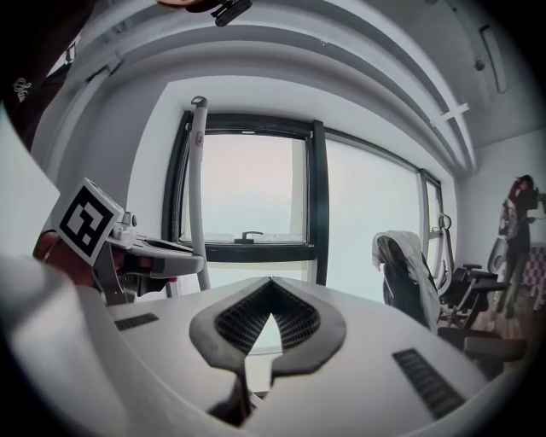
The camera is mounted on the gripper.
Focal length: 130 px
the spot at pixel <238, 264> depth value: 742 millimeters
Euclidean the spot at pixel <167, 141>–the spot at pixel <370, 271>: 1739 millimeters
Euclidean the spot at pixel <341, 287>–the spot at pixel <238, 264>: 794 millimeters
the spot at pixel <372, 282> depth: 921 millimeters
